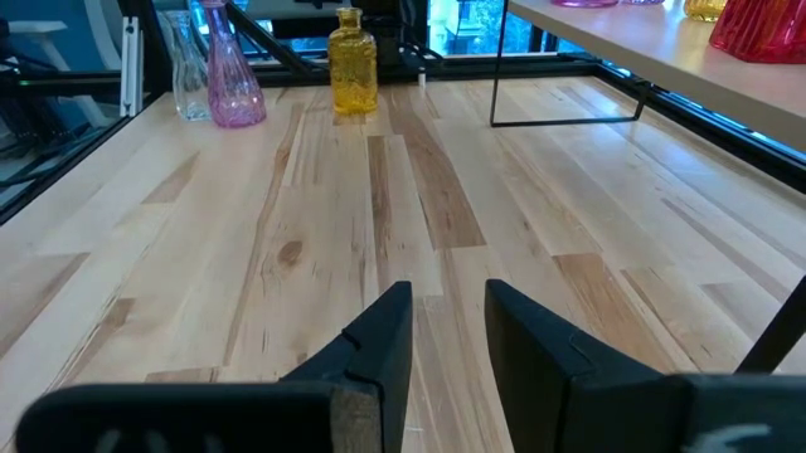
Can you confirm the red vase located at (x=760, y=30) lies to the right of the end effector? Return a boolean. True
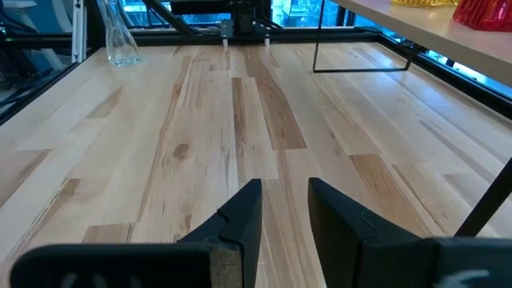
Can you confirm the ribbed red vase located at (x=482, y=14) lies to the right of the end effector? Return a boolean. True
